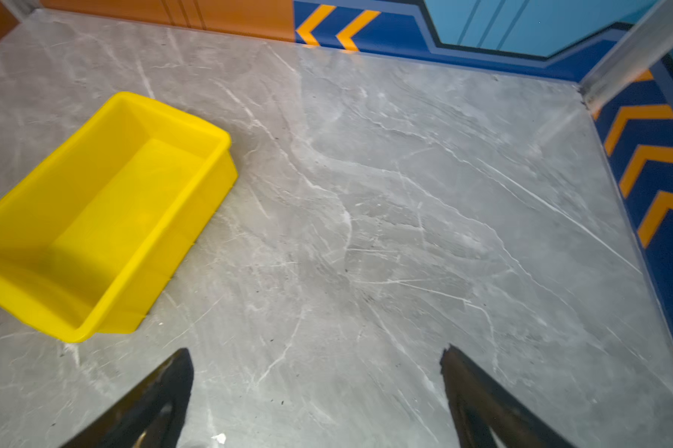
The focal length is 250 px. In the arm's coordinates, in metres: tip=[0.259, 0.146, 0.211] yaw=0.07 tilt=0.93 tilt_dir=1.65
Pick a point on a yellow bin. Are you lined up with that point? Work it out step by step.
Yellow bin: pixel (77, 249)
Going straight down, the gripper lands at: (317, 353)
Gap right in the image ~ -0.303 m
Gap up in the image ~ 0.110 m
Image right, in the arm's axes = (cos(yaw), sin(yaw)) = (cos(0.07), sin(0.07)) = (0.998, 0.070)
Image up, in the arm's axes = (-sin(yaw), cos(yaw)) = (-0.070, 0.998)
Move = gap right * image right + gap up * image up = -0.303 * (0.998, 0.070) + 0.110 * (-0.070, 0.998) = (-0.310, 0.089) m
New position = tip + move = (0.259, 0.146) + (-0.310, 0.089) = (-0.051, 0.235) m
Length of the move = sqrt((-0.310)**2 + 0.089**2) = 0.323 m
Lined up (within 0.02 m)? 0.323 >= 0.02, so no
